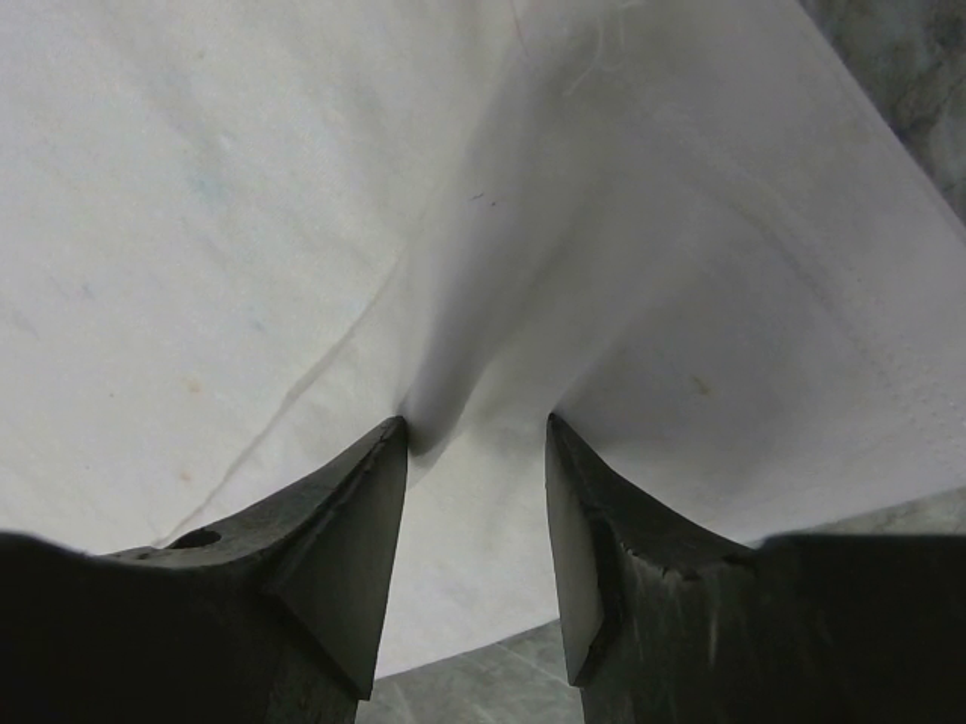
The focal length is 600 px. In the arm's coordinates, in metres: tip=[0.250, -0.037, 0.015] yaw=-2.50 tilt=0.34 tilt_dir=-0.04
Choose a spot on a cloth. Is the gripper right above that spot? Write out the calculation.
Cloth: at (296, 222)
Spot straight below the gripper: (478, 423)
Offset right in the image ~ -0.041 m
Offset up in the image ~ 0.051 m
Image right, in the arm's axes = (cos(yaw), sin(yaw)) = (cos(-2.50), sin(-2.50)) = (-0.801, -0.598)
Image up, in the arm's axes = (-sin(yaw), cos(yaw)) = (0.598, -0.801)
Move = offset right * image right + offset up * image up = -0.041 * (-0.801, -0.598) + 0.051 * (0.598, -0.801) = (0.063, -0.016) m
Goal = tip + move = (0.250, -0.037) + (0.063, -0.016) = (0.313, -0.053) m
Distance to move = sqrt(0.063**2 + (-0.016)**2) = 0.065 m
Lined up (within 0.02 m)? 0.065 >= 0.02, so no
